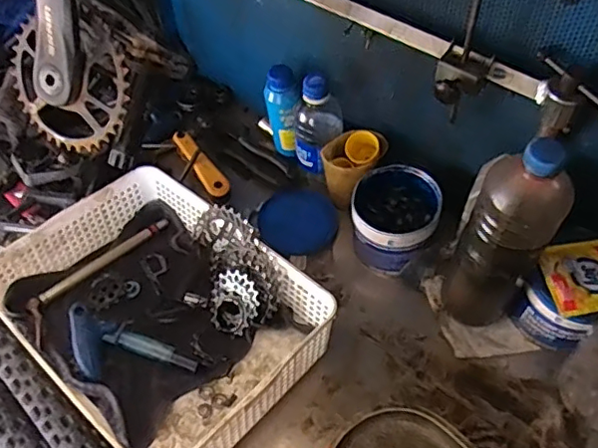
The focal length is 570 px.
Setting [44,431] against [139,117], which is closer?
[139,117]

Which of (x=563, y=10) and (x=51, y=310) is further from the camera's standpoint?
(x=51, y=310)

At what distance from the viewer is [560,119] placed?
1.740ft

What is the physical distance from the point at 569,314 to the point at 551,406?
0.113m

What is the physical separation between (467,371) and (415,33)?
36.0cm

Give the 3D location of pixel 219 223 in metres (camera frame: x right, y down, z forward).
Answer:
(-0.093, -0.001, 0.670)

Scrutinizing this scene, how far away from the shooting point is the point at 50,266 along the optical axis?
68.4 cm

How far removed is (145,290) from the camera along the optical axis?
0.691 metres

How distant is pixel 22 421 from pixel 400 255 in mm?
603

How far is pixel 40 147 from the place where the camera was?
0.798 m

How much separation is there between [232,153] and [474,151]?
33.9cm

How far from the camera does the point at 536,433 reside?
59.0 cm

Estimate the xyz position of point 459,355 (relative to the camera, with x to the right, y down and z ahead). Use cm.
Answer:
(17.6, 14.4, 62.6)

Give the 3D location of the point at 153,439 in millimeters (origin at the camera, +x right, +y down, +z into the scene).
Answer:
(-144, 215, 571)

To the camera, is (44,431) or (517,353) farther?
(44,431)

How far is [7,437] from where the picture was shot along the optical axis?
2.730 feet

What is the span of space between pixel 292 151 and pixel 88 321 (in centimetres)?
34.8

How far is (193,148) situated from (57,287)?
10.13 inches

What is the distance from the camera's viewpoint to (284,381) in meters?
0.575

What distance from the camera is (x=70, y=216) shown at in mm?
674

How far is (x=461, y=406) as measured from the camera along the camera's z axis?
24.05 inches

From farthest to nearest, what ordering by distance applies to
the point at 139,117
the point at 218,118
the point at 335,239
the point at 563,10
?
the point at 218,118
the point at 335,239
the point at 139,117
the point at 563,10

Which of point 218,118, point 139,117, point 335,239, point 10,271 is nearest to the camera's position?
point 139,117
